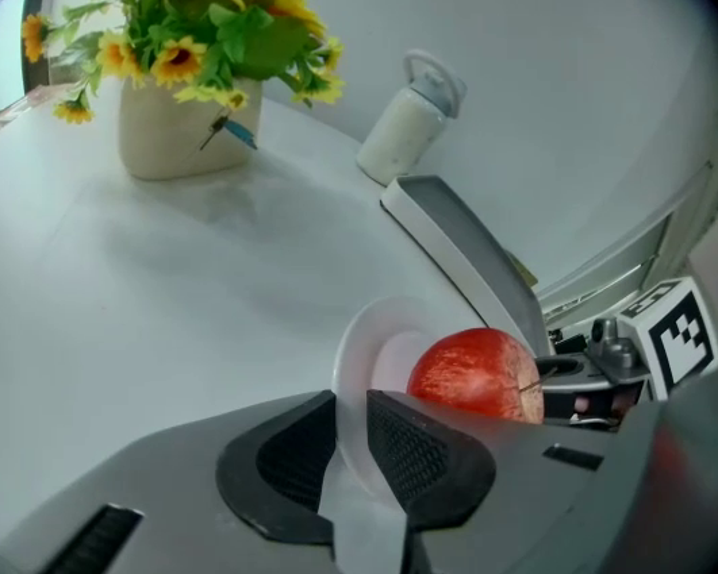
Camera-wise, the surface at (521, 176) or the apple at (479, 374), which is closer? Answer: the apple at (479, 374)
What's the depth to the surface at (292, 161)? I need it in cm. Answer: roughly 20.3 cm
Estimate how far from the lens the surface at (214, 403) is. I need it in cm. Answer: roughly 7.1 cm
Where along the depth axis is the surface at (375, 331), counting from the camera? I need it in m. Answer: roughly 0.142 m
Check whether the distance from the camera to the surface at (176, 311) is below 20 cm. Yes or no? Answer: yes
